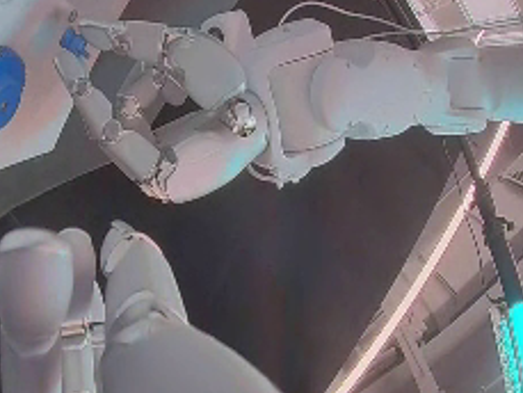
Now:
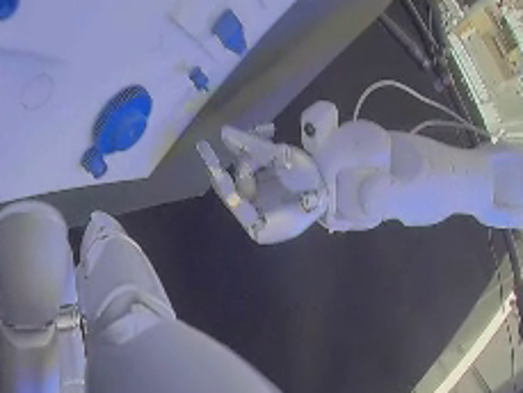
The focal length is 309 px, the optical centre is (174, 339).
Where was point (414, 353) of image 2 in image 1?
[375, 269]
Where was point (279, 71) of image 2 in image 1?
out of view
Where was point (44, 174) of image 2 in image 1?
out of view
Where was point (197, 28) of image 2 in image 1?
out of view
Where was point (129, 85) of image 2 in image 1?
out of view
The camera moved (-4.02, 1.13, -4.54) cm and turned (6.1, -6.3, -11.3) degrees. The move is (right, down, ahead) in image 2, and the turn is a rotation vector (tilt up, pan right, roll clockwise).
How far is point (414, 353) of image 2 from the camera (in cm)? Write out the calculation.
Same point in image 1: (375, 269)
Lens distortion: too large to triangulate
Estimated depth ≈ 91.9 cm
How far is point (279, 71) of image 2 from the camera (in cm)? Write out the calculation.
Same point in image 1: out of view, so can't triangulate
Estimated depth ≈ 43.3 cm
